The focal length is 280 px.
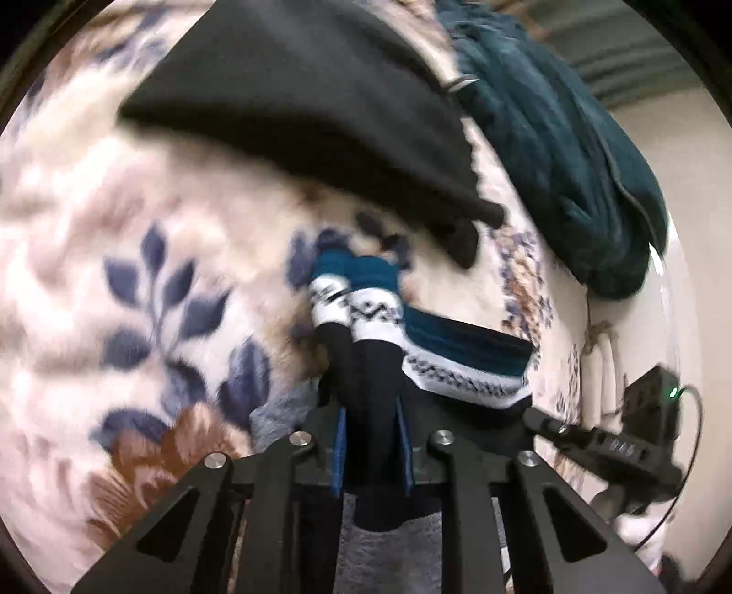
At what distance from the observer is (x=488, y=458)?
7.3 cm

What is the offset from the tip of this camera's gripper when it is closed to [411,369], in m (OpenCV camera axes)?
(0.023, -0.001, 0.021)

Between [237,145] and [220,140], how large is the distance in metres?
0.011

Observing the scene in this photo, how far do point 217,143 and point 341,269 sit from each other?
106 mm

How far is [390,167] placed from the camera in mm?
162

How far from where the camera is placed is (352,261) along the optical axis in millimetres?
144

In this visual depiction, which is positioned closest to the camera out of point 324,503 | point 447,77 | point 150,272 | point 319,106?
point 324,503

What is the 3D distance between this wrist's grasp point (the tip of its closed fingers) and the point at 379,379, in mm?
24

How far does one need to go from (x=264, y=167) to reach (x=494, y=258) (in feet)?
0.851

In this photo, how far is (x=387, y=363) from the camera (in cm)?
11.2

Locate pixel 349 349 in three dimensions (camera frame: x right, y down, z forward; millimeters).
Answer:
(-8, 17, 115)

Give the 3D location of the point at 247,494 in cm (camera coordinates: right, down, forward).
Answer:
(-3.5, 5.3, 6.3)

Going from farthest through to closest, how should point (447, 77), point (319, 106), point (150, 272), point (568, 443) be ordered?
1. point (447, 77)
2. point (568, 443)
3. point (319, 106)
4. point (150, 272)

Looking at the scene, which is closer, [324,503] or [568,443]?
[324,503]

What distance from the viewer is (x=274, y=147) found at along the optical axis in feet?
0.450

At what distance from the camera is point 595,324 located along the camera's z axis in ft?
2.218

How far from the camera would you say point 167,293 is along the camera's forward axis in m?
0.103

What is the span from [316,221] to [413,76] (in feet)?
0.686

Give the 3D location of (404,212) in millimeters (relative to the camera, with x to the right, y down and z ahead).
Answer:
(27, -71, 203)

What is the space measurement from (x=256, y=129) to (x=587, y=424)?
2.639ft

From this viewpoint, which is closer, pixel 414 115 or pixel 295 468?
pixel 295 468

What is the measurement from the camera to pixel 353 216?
0.179m

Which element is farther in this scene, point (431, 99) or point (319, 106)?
point (431, 99)

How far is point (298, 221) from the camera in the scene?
153mm

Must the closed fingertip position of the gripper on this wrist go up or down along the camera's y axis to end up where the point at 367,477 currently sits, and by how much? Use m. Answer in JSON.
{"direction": "down", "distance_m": 0.028}

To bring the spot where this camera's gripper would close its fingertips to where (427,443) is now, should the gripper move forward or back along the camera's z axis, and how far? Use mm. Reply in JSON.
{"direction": "back", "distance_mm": 54}

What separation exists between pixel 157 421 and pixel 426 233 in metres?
0.222
